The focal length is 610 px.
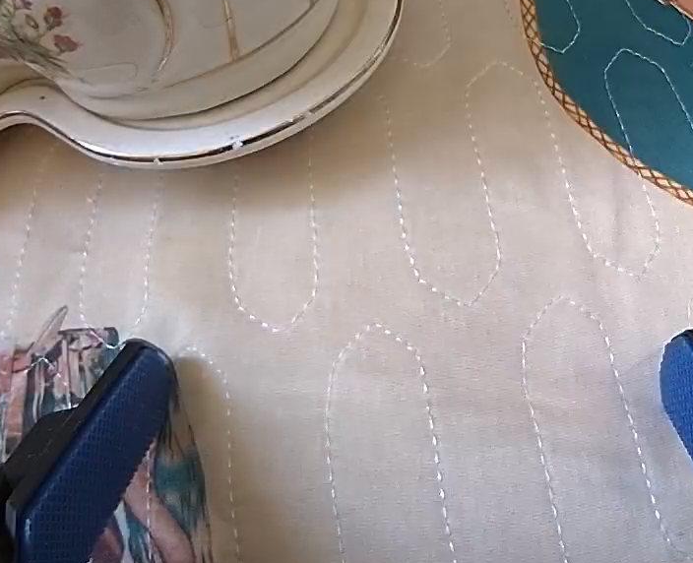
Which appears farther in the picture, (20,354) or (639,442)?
(20,354)

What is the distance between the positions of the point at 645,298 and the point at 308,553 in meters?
0.088

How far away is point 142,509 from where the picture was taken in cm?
11.5

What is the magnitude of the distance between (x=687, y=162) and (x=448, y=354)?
0.264 feet

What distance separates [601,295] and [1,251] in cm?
15.0

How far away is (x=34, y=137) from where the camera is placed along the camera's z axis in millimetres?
161

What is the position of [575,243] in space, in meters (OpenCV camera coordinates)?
(0.052, -0.008, 0.130)

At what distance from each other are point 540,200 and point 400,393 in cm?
5.6

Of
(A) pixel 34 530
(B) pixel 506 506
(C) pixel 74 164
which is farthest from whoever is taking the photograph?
(C) pixel 74 164

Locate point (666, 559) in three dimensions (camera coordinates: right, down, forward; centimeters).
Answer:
(6.0, 5.8, 9.8)

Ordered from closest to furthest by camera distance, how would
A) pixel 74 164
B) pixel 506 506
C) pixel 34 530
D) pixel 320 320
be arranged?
pixel 34 530, pixel 506 506, pixel 320 320, pixel 74 164

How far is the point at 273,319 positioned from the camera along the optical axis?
131 mm

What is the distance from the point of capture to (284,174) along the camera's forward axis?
0.147m

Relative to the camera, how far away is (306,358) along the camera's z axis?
126 mm

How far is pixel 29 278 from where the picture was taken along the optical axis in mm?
141

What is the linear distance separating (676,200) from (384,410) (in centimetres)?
8.6

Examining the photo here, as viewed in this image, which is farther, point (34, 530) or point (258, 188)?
point (258, 188)

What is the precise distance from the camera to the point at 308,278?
134mm

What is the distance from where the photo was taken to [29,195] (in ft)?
0.500

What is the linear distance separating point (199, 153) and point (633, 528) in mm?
120

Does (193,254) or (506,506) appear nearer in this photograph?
(506,506)

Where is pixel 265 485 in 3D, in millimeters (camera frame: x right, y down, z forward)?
(-17, 41, 115)

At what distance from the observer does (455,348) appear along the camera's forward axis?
12.4 cm
